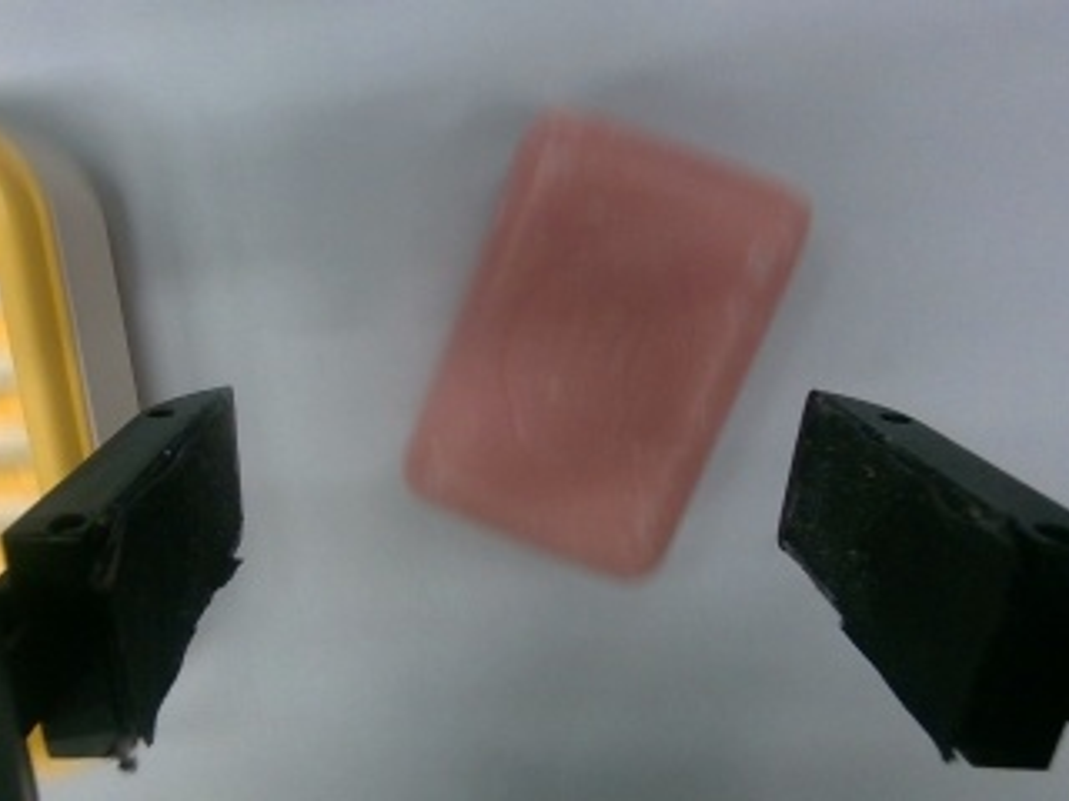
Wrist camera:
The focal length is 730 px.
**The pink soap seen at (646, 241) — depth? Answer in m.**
0.125 m

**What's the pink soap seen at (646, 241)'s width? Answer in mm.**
50 mm

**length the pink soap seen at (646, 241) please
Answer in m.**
0.076 m

